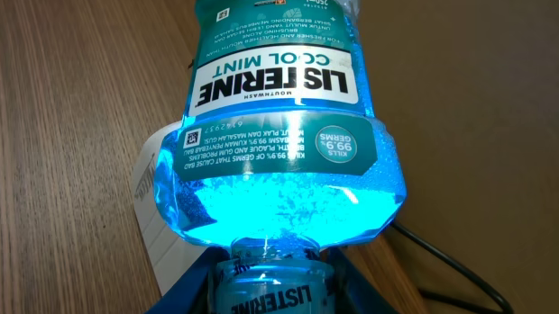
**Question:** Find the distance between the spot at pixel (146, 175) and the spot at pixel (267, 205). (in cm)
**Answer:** 10.2

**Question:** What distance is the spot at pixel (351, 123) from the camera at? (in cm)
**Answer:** 7.6

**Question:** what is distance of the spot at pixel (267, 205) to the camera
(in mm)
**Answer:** 71

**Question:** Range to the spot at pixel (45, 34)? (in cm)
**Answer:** 21.8

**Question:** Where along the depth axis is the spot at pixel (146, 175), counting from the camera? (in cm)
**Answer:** 14.9

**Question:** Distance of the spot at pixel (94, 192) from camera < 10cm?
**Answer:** No

